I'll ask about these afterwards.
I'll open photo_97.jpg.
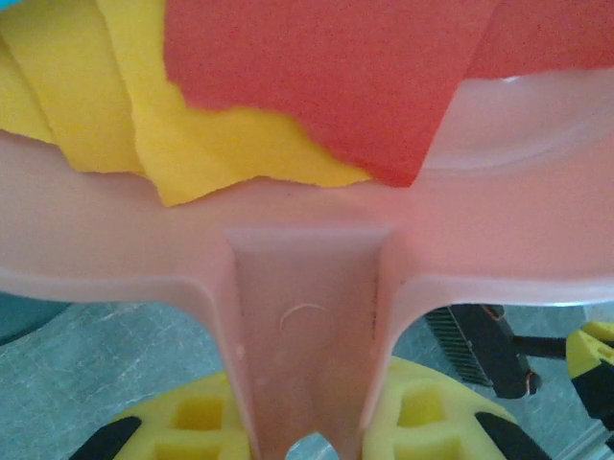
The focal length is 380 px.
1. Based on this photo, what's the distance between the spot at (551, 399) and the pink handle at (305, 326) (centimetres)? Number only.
70.9
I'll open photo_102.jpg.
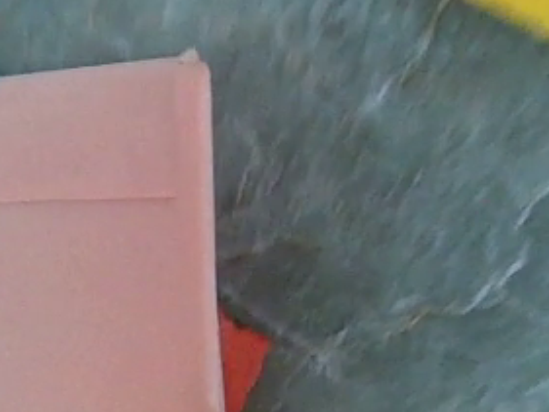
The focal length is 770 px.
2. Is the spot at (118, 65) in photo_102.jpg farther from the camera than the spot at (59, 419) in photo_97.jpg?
no
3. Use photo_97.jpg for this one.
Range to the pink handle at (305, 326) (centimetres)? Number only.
6.6
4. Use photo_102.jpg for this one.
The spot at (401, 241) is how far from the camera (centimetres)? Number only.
11.2
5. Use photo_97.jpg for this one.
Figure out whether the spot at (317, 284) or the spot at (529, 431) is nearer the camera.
spot at (317, 284)
